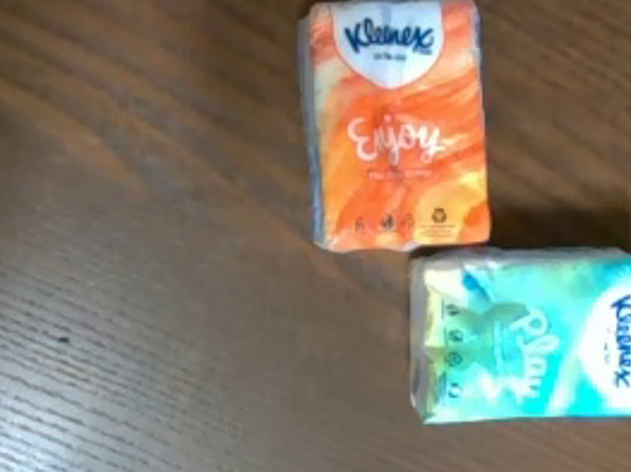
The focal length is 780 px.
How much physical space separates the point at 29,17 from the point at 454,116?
0.137 m

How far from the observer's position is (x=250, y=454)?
0.265m

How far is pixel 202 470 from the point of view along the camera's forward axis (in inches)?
10.35

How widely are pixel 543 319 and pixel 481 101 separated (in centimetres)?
6.9

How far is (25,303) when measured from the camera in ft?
0.822

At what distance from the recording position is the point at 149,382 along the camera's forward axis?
258mm

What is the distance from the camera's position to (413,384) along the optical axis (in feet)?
0.864

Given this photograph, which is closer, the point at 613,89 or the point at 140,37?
the point at 140,37

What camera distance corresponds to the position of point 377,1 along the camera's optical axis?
233 mm

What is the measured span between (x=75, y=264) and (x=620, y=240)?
18.6 cm

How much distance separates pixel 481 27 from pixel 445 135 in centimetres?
5.0

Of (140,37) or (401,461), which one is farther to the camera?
(401,461)

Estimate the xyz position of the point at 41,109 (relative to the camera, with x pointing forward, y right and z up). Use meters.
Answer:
(0.246, -0.088, 0.041)

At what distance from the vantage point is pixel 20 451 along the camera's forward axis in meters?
0.254

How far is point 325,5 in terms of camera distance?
230 millimetres

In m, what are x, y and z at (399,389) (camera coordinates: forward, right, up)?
(0.270, 0.029, -0.053)

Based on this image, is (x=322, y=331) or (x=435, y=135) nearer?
(x=435, y=135)

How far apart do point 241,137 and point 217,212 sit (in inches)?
1.01

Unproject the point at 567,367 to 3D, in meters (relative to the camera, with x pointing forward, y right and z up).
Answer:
(0.243, 0.077, -0.041)

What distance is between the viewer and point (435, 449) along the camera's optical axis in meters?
0.274

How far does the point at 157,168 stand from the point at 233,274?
43mm
